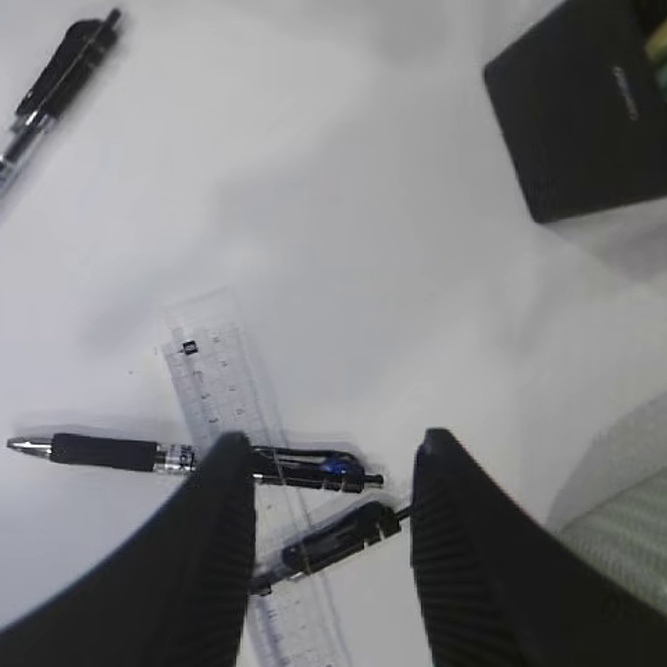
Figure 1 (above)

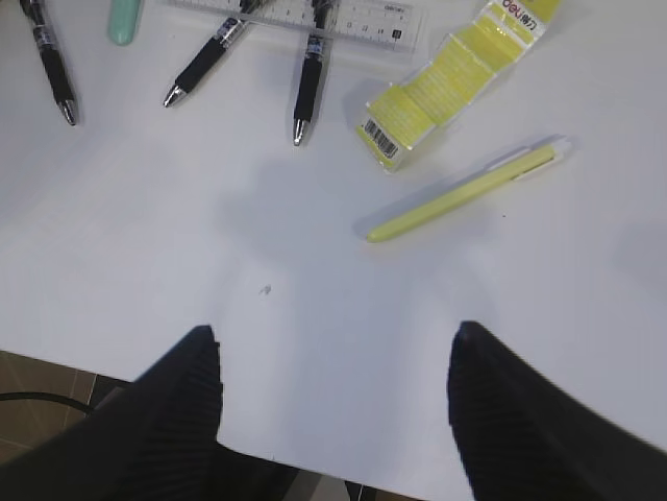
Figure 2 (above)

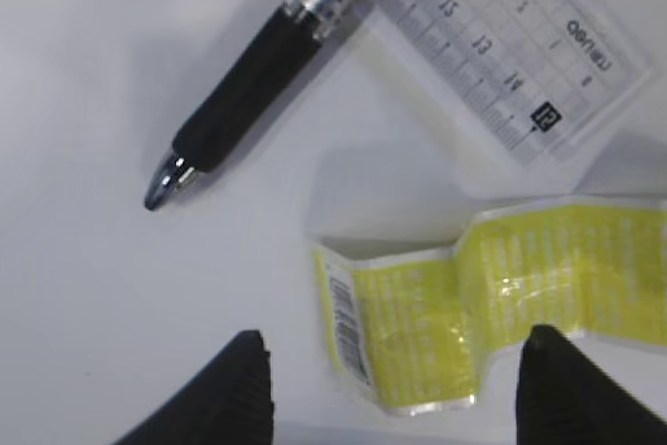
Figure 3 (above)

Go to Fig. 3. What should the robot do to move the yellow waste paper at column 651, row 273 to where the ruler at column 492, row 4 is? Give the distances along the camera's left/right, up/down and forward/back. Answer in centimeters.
left by 3.8 cm, up by 5.5 cm and back by 1.6 cm

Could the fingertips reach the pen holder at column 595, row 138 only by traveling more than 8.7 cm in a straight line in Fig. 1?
yes

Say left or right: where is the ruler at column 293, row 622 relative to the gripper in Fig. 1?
left

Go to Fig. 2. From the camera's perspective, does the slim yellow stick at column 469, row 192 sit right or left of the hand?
right

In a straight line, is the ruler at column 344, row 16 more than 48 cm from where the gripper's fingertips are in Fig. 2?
no

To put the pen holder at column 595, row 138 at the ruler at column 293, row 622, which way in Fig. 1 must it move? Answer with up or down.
down

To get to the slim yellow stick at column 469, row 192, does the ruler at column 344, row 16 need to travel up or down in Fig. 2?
down

